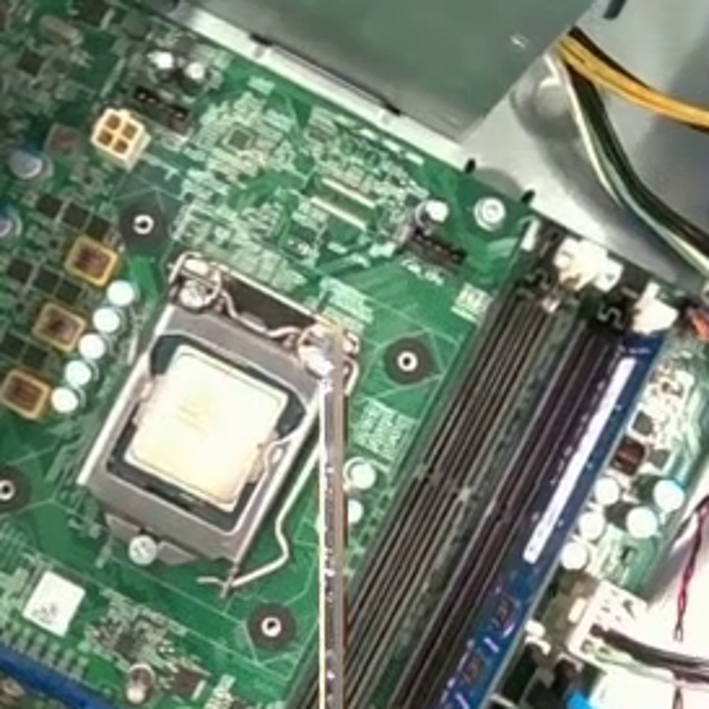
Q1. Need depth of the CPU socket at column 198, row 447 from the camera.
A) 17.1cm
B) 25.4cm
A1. B

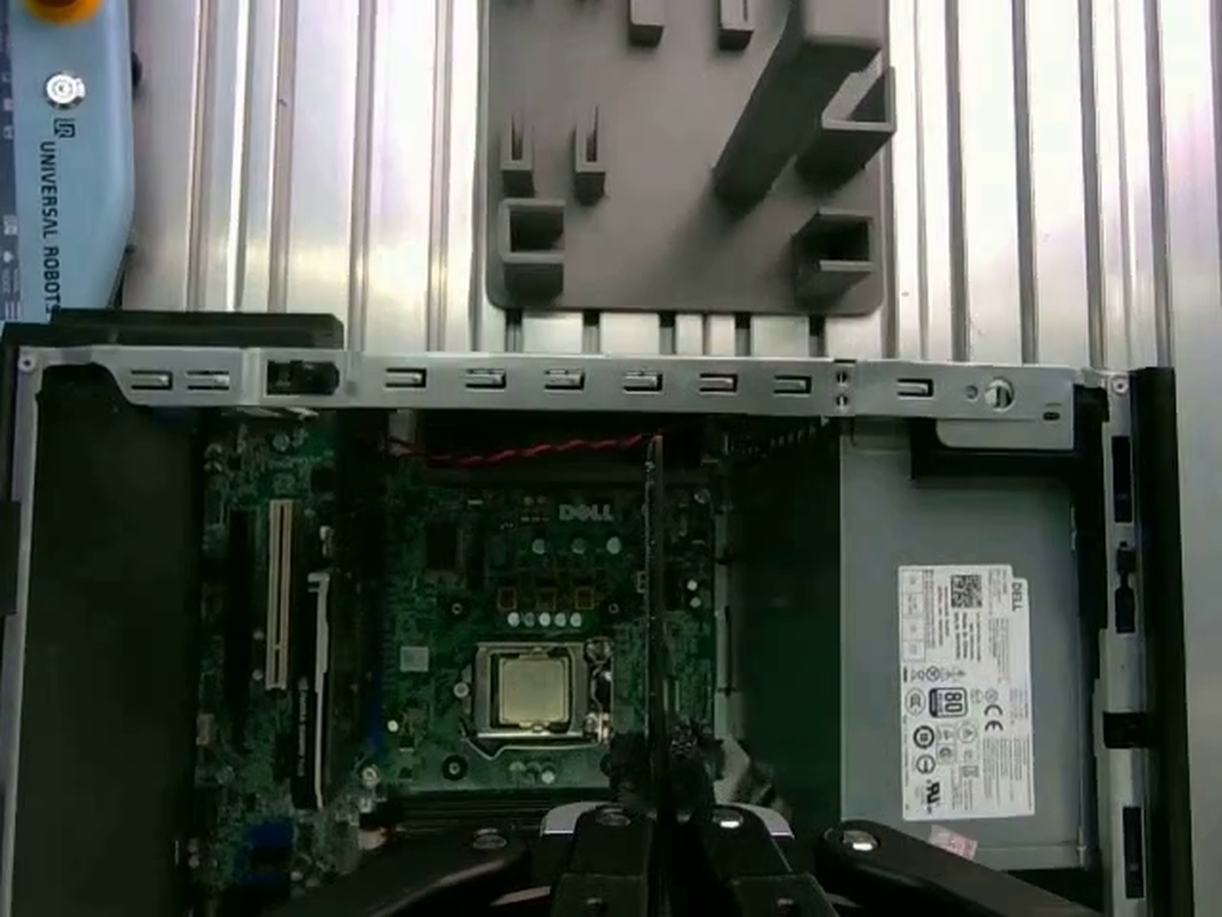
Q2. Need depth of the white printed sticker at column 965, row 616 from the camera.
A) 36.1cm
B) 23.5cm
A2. B

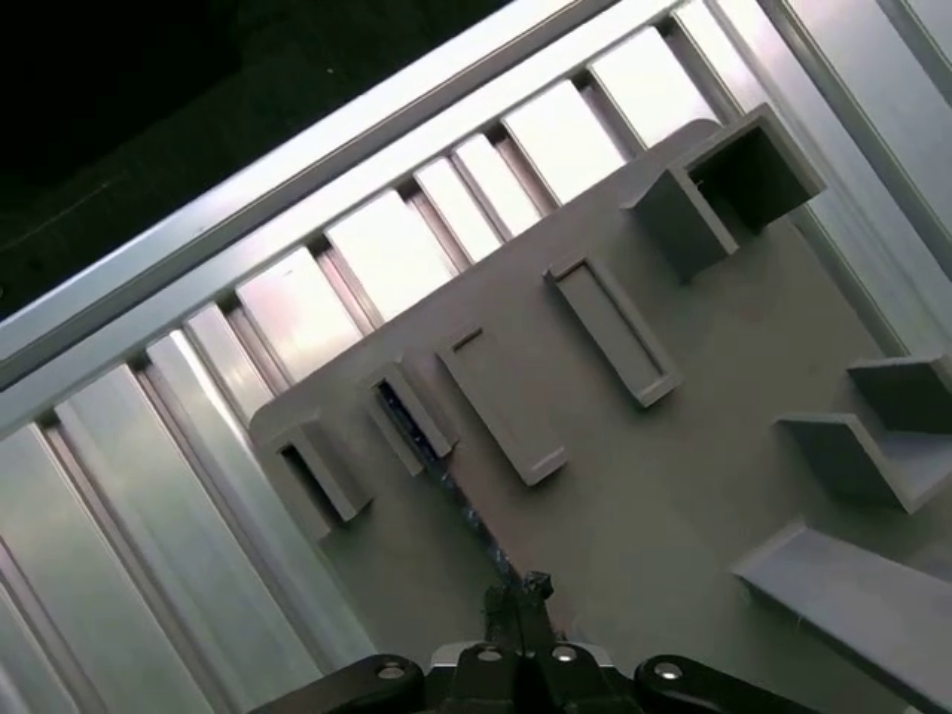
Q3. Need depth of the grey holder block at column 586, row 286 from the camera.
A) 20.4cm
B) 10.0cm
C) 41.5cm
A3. A

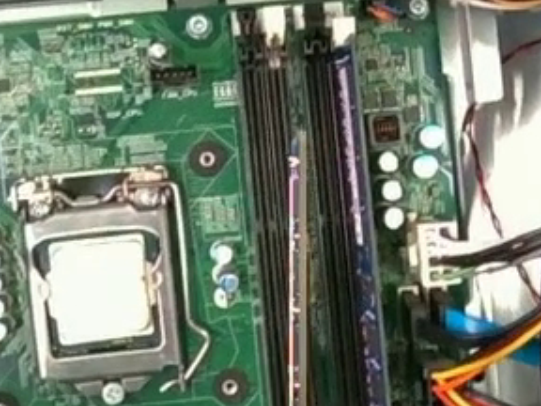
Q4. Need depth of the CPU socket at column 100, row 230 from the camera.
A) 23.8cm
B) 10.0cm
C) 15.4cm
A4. A

